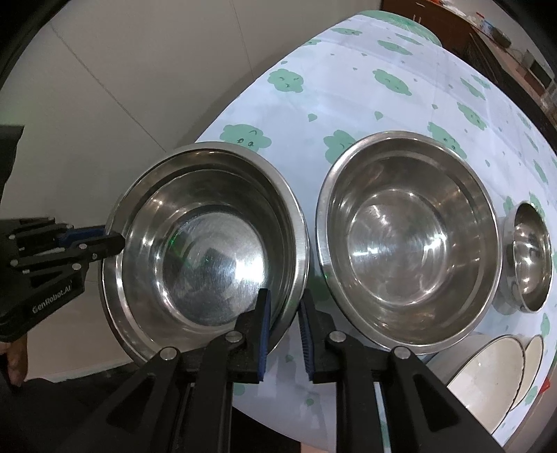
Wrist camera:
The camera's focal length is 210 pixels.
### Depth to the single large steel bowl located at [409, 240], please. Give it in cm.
18.4cm

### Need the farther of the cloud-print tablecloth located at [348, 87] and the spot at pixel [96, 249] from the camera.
the cloud-print tablecloth located at [348, 87]

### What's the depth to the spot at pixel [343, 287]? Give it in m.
0.130m

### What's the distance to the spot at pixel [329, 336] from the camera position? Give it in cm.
7.5cm

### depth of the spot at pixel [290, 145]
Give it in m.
0.220m

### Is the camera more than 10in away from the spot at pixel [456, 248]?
no

